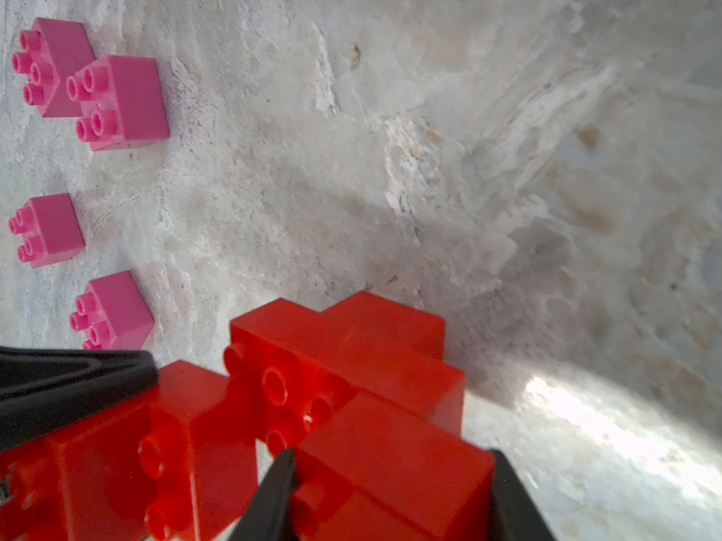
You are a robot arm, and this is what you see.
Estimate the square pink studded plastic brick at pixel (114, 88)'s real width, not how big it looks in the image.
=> About 32 mm
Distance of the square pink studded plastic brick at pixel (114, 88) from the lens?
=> About 179 mm
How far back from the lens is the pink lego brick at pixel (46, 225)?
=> About 254 mm
